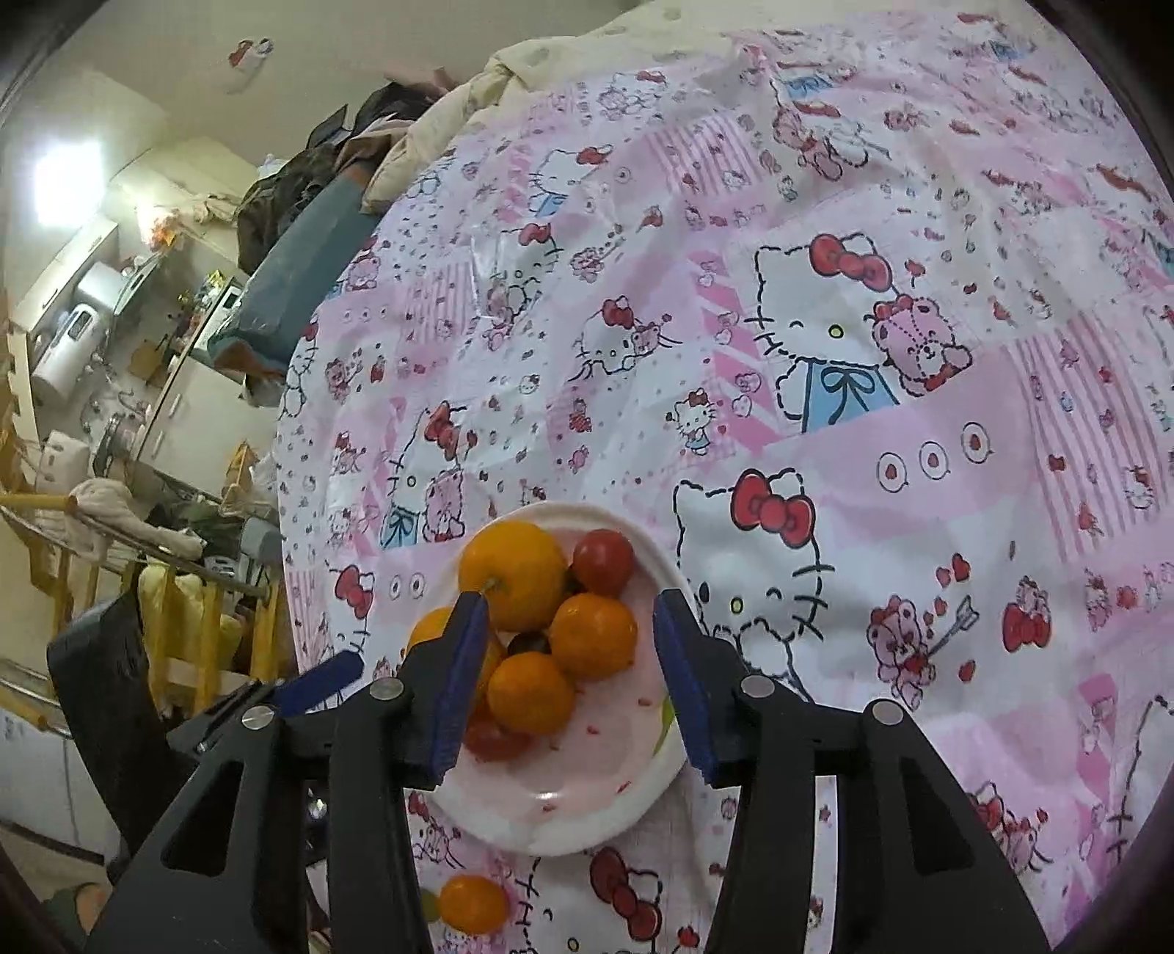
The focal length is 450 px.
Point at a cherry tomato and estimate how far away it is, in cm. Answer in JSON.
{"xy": [601, 561], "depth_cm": 21.3}
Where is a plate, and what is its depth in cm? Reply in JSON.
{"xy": [585, 783], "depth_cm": 19.7}
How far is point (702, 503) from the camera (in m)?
0.216
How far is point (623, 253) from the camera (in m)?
0.304
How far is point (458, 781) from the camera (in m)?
0.220
